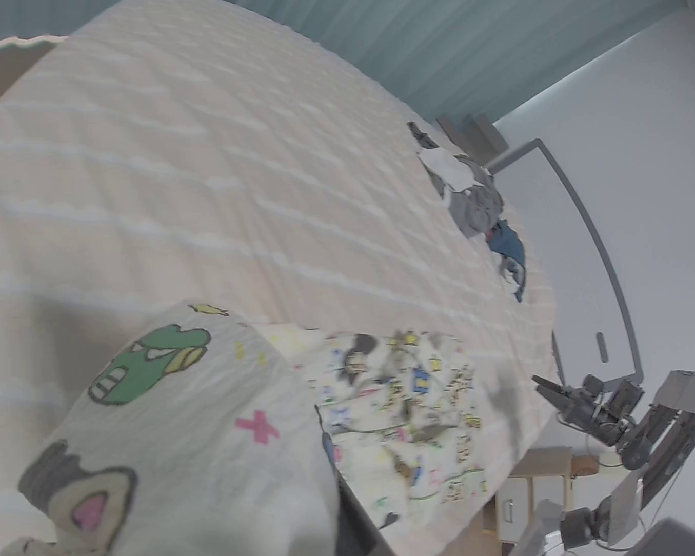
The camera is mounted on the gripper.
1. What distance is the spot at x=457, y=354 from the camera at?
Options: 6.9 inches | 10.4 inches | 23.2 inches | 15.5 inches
15.5 inches
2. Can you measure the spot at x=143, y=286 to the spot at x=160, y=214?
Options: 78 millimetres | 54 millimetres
78 millimetres
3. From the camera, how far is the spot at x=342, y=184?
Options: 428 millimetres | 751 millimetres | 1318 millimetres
428 millimetres
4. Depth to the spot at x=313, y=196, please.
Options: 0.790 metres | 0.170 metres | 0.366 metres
0.366 metres
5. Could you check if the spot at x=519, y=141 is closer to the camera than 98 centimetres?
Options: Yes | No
No
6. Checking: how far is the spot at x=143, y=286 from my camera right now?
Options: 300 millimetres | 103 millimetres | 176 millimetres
176 millimetres
